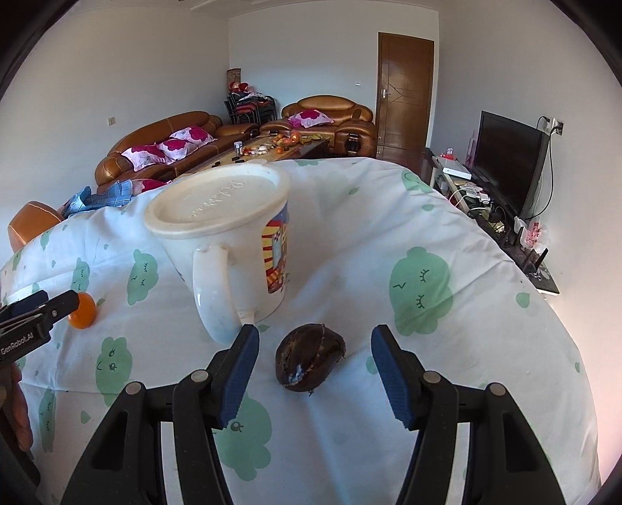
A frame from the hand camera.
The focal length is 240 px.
**Find a dark brown fruit and give the pixel.**
(309,357)

**Estimate depth: the point at (363,133).**
2608 mm

**Could you estimate how far the point at (288,415) is from the camera?**
122 mm

